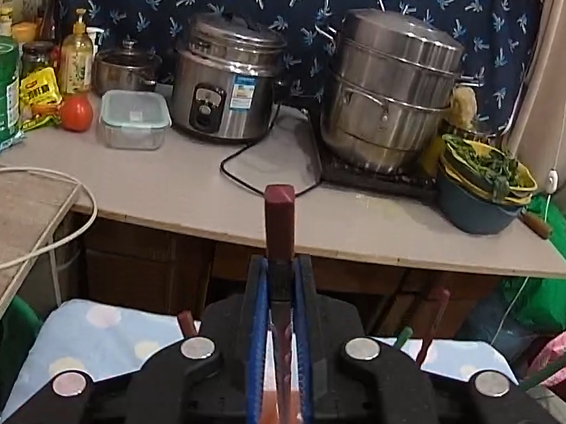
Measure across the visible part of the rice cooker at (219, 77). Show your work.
Physical size ≈ 22.5 cm
Opposite edges: (175, 71), (275, 86)
Size in the image = √((275 − 175)² + (86 − 71)²) = 101 px
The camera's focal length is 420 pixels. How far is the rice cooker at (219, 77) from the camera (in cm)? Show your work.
Distance from the camera = focal length × physical size / size in the image = 420 × 22.5 / 101 = 93.6 cm
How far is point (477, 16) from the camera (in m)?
1.090
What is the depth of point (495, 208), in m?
0.791
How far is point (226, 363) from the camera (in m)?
0.077
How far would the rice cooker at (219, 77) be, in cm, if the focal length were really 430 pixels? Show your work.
Distance from the camera = focal length × physical size / size in the image = 430 × 22.5 / 101 = 95.8 cm
